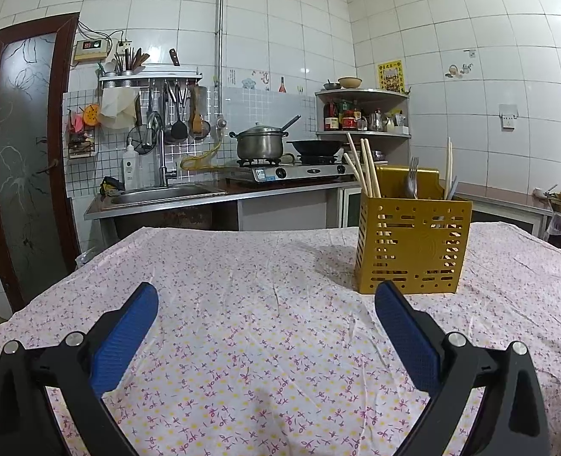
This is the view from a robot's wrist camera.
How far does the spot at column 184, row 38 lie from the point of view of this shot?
around 1232 mm
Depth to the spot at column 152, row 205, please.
around 885 mm
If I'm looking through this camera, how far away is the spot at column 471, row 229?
around 560 mm
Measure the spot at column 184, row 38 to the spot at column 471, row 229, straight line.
around 1728 mm
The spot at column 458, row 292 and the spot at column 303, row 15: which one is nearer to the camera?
the spot at column 458, row 292
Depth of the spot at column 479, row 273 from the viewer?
around 349 mm
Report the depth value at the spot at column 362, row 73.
around 2020 mm
